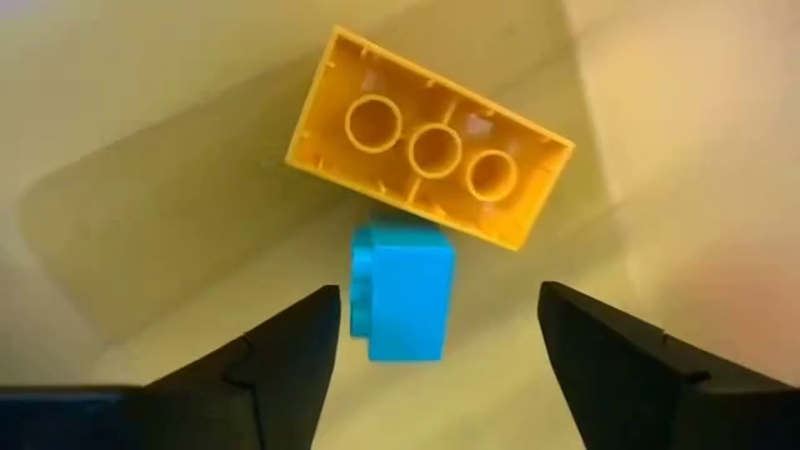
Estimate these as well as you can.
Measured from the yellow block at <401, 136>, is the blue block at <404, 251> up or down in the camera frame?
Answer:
down
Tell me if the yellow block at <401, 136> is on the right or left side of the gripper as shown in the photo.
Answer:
left
